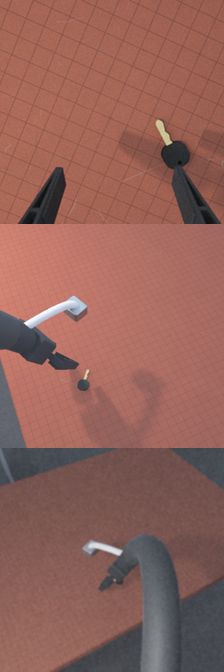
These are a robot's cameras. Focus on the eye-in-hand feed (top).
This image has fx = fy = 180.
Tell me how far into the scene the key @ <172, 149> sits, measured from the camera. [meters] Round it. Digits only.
0.17

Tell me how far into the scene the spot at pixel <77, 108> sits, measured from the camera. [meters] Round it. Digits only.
0.17

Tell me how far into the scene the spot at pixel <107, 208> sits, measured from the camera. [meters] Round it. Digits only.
0.18

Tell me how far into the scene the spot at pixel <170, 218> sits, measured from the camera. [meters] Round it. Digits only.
0.17

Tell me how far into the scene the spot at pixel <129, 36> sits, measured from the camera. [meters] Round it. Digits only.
0.16

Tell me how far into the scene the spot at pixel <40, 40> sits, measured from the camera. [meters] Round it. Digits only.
0.17

